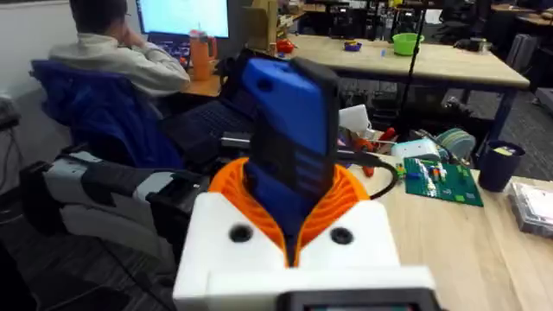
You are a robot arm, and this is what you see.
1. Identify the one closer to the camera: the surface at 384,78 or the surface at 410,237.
Of the surface at 384,78 and the surface at 410,237, the one in front from the camera's view is the surface at 410,237.
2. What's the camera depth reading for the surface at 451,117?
The depth of the surface at 451,117 is 204 centimeters.
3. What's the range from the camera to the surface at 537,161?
From the look of it, the surface at 537,161 is 256 centimeters from the camera.
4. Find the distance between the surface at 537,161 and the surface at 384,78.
The straight-line distance between the surface at 537,161 and the surface at 384,78 is 161 centimeters.
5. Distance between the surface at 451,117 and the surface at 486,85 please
The surface at 451,117 and the surface at 486,85 are 26 centimeters apart.
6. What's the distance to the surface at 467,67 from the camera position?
The camera is separated from the surface at 467,67 by 207 centimeters.
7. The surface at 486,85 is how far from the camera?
The z-distance from the camera to the surface at 486,85 is 190 centimeters.
